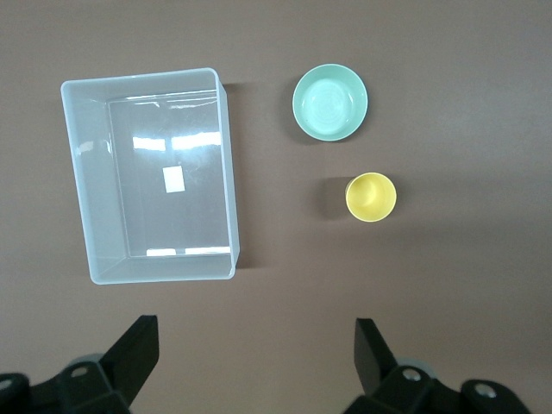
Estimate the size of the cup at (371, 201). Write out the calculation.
Real span ≈ 8.8 cm
Edges: (371, 172), (371, 222)
Span in the image = 222 - 172 = 50 px
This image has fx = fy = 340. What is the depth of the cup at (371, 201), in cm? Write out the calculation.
Depth = focal length · real span / span in the image = 340 · 8.8 / 50 = 59.8 cm
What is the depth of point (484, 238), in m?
0.597
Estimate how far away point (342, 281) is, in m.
0.625
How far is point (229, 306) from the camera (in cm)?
64.5
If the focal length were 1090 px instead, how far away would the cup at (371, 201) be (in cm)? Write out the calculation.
Depth = focal length · real span / span in the image = 1090 · 8.8 / 50 = 191.8 cm
